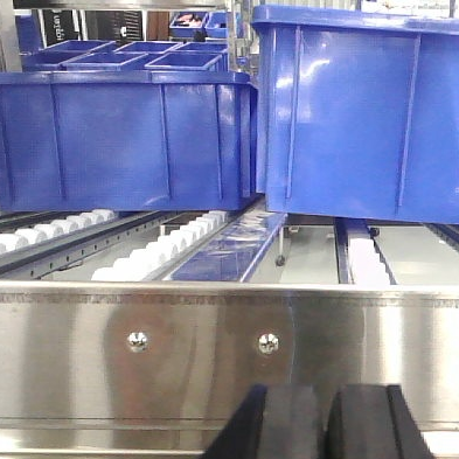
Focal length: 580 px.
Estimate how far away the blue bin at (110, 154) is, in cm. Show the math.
True size ≈ 17.6 cm
Edges: (110, 73), (111, 208)
Size in pixels = √((111 − 110)² + (208 − 73)²) = 135 px
Distance from the camera = focal length × true size ÷ size in pixels = 580 × 17.6 ÷ 135 = 75.6 cm
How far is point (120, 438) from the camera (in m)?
0.264
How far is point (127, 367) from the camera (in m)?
0.260
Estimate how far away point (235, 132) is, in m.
0.767
